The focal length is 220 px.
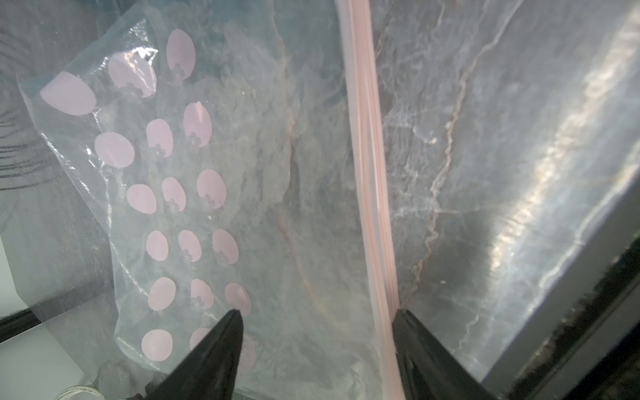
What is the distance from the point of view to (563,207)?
7.7cm

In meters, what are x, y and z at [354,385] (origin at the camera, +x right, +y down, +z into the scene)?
(0.022, 0.102, 0.132)

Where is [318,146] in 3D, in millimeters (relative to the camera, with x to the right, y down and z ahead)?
(0, -25, 109)

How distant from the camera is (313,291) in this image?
0.130 metres

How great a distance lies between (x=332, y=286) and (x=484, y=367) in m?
0.076

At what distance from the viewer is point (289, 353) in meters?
0.150

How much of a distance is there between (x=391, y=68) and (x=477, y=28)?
29mm

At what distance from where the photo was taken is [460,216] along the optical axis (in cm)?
9.0

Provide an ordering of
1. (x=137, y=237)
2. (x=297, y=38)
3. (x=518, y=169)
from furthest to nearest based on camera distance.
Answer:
(x=137, y=237) > (x=297, y=38) > (x=518, y=169)

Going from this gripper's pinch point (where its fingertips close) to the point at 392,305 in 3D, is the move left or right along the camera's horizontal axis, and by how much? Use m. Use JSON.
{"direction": "right", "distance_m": 0.036}

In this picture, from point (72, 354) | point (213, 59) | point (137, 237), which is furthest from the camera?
point (72, 354)

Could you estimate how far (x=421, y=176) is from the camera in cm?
9.3

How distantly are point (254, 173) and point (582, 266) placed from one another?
145 millimetres

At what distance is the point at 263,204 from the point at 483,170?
0.106 m

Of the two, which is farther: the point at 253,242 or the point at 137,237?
the point at 137,237

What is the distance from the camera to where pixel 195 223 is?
0.162 meters

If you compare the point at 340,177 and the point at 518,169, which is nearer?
the point at 518,169

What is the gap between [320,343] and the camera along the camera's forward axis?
0.446 feet

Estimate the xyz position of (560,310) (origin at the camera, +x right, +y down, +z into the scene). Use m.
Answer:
(0.092, 0.039, 0.085)

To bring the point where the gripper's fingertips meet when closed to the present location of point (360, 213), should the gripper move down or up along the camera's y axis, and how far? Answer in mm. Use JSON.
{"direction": "up", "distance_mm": 45}

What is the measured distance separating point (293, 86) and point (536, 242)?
11.7 centimetres

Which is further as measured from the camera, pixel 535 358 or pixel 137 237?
pixel 137 237

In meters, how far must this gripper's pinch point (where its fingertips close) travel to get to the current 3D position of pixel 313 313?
0.040

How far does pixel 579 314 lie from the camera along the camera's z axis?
0.272ft

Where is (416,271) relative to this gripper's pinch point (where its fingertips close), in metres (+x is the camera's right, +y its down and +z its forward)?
(0.045, -0.021, 0.007)

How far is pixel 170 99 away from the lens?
14.5cm
